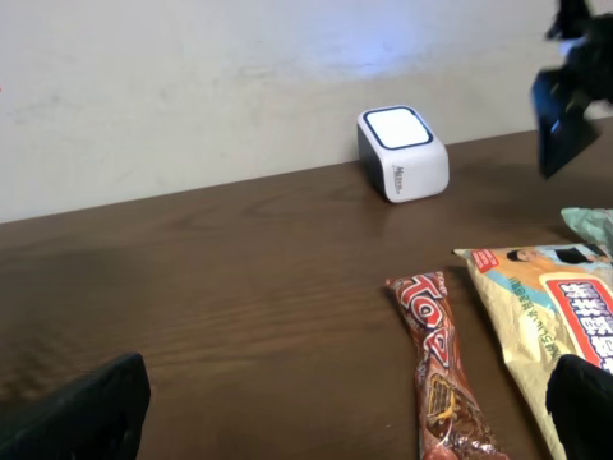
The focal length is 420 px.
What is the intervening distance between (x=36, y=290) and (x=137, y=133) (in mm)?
233

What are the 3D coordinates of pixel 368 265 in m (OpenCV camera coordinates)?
(0.063, 0.035, 0.413)

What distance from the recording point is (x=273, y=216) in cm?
52.4

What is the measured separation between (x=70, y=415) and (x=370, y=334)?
11.03 inches

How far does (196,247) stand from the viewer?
482 millimetres

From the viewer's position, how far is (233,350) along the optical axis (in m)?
0.338

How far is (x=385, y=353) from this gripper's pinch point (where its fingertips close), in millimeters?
233

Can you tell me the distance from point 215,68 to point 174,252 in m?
0.248

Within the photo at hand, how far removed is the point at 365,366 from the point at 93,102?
0.470 meters

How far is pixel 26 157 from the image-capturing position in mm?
561

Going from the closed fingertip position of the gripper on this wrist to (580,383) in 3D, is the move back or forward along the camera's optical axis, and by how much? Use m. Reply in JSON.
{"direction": "back", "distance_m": 0.017}

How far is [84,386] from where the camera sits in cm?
7.8

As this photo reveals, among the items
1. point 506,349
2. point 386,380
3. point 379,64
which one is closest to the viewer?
point 506,349

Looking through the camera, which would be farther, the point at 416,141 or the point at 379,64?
the point at 379,64

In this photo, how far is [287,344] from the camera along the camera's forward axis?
0.336 m

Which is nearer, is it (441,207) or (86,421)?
(86,421)

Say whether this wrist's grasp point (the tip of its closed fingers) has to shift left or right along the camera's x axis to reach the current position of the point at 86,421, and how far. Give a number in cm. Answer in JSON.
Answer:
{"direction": "left", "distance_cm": 4.8}

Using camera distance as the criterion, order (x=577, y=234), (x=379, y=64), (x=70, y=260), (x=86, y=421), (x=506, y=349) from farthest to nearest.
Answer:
(x=379, y=64), (x=70, y=260), (x=577, y=234), (x=506, y=349), (x=86, y=421)

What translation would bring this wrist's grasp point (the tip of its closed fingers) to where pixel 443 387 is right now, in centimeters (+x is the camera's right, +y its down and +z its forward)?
(7.7, 6.4, 15.4)

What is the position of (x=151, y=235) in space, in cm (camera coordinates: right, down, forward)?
(-18.5, 0.7, 51.8)

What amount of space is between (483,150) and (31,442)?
674mm

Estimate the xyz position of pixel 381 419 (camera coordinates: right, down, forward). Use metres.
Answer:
(0.049, 0.124, 0.266)

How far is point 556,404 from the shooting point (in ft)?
0.285

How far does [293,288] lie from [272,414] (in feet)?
0.443

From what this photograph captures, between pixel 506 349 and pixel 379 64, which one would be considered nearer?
pixel 506 349

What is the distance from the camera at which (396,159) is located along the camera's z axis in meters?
0.489

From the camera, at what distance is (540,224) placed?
0.438 m
